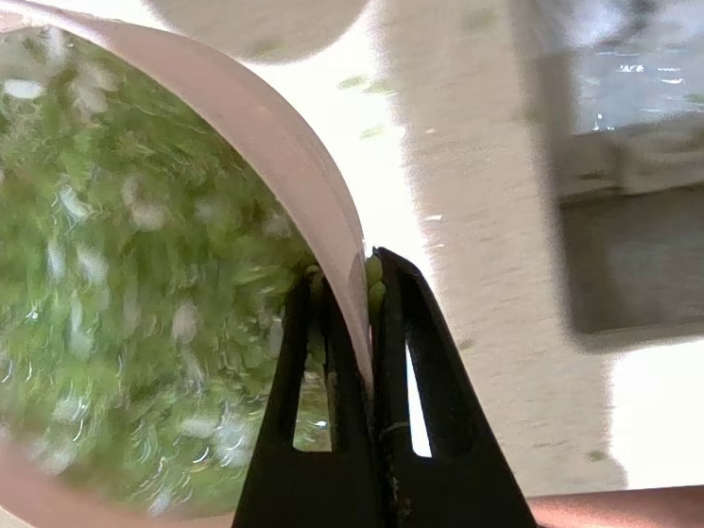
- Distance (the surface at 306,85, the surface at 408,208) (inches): 3.3
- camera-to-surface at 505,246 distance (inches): 12.9
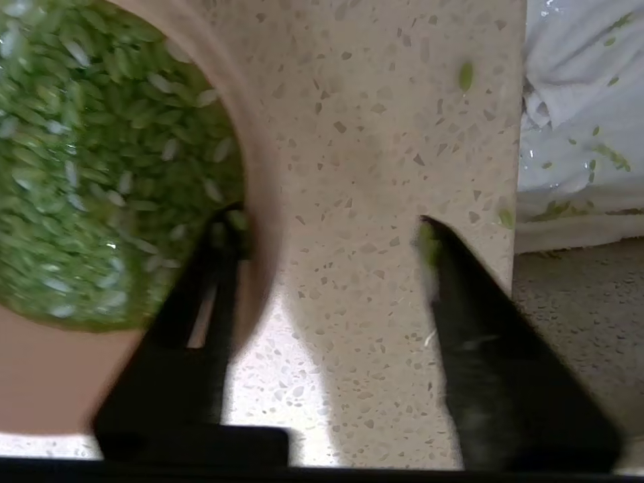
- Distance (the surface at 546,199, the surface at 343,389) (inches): 11.5
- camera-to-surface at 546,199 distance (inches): 15.0
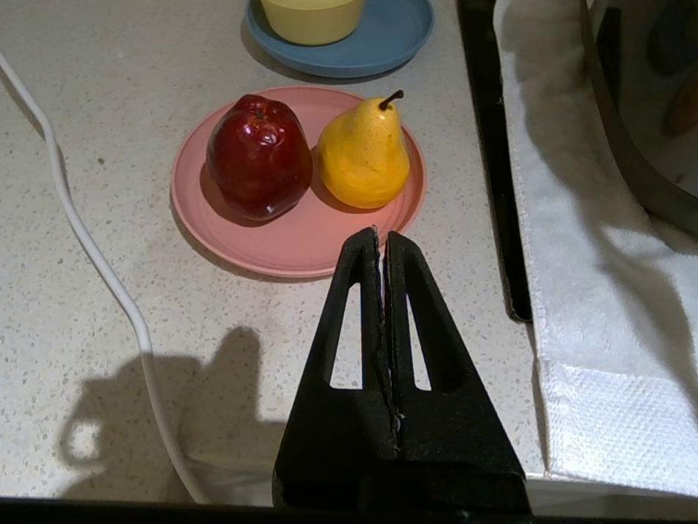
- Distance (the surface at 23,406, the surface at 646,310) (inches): 15.7
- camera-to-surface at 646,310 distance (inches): 12.7
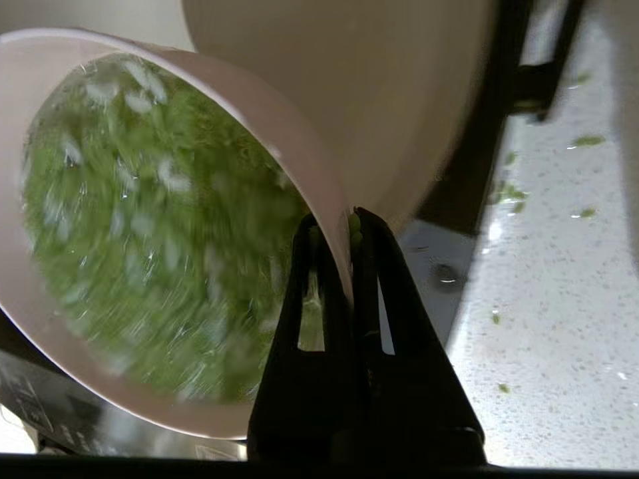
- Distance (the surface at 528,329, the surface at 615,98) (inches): 6.8
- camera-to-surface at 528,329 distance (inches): 13.1
